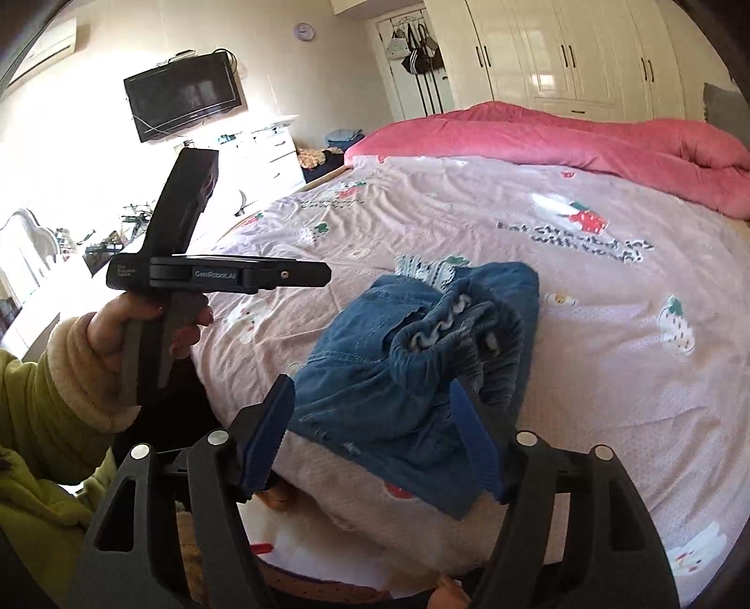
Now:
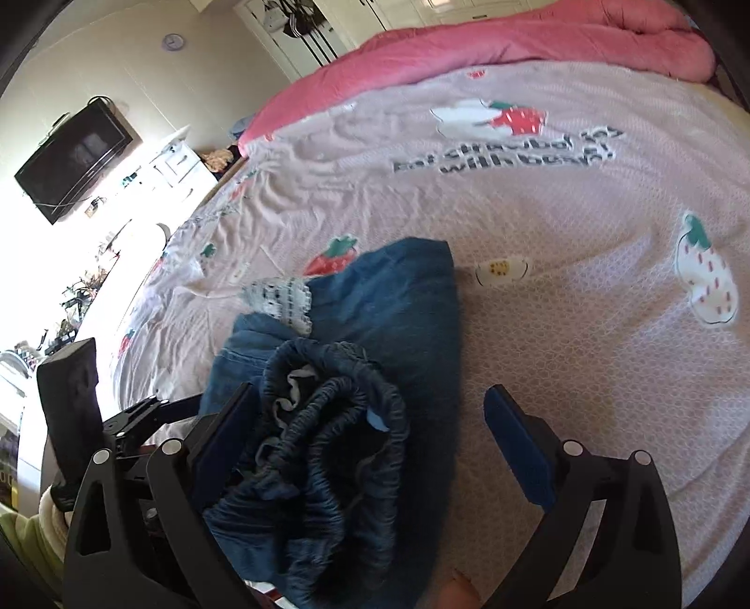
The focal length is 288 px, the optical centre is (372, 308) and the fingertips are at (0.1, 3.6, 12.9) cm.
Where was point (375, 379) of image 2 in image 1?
[512, 309]
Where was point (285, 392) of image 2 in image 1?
[455, 303]
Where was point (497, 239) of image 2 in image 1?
[560, 285]
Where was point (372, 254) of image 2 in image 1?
[499, 263]
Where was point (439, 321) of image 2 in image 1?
[530, 307]
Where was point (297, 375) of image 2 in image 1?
[463, 297]
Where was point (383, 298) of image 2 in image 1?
[502, 286]
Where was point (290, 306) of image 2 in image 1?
[435, 277]
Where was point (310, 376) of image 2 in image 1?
[467, 301]
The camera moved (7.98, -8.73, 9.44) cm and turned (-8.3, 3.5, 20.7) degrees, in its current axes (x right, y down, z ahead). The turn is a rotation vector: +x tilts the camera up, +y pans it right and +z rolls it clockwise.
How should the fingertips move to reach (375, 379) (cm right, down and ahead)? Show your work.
Same point in image 1: (512, 309)
Lens distortion: small
With the camera's turn undone = (512, 309) rotated by (8.3, -3.5, -20.7) degrees = (478, 222)
Shift in y = 222 - 379 = -157 px
Pixels from centre = 222 - 308 = -86 px
Depth = (focal length * move down - pixels from centre * move ahead) / shift = (288 * (-8.73) - (-86) * 9.44) / (-157) = (-2514.24 - (-811.84)) / (-157) = -1702.4 / (-157) = 10.8 cm
Right of the camera = (x - centre x) * depth / focal length = (375 - 372) * 10.8 / 288 = 0.1 cm
Down from the camera = (y - centre y) * depth / focal length = (379 - 308) * 10.8 / 288 = 2.7 cm
From the fingertips = (right, down, depth) - fingertips = (0.1, 2.7, 10.8) - (0.1, 3.6, 12.9) = (0.0, -0.9, -2.1) cm
Is that point where the fingertips would close? maybe
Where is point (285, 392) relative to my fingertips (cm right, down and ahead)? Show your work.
Same point in image 1: (455, 303)
Lens distortion: small
With the camera's turn undone = (455, 303) rotated by (8.3, -3.5, -20.7) degrees = (423, 236)
Shift in y = 236 - 392 = -156 px
Pixels from centre = 236 - 308 = -72 px
Depth = (focal length * move down - pixels from centre * move ahead) / shift = (288 * (-8.73) - (-72) * 9.44) / (-156) = (-2514.24 - (-679.68)) / (-156) = -1834.56 / (-156) = 11.8 cm
Right of the camera ≈ -3.8 cm
Down from the camera ≈ 3.6 cm
From the fingertips = (right, down, depth) - fingertips = (-3.8, 3.6, 11.8) - (0.1, 3.6, 12.9) = (-3.9, 0.0, -1.1) cm
Is that point where the fingertips would close? maybe
